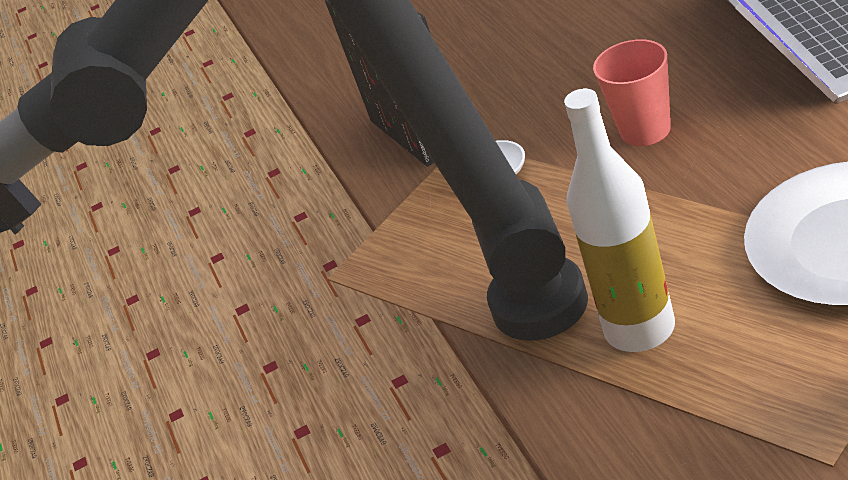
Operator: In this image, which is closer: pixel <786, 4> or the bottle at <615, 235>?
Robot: the bottle at <615, 235>
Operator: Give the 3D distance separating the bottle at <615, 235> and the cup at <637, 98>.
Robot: about 0.35 m
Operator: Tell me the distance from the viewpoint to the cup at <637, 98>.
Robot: about 1.62 m
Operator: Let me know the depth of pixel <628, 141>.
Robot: about 1.68 m
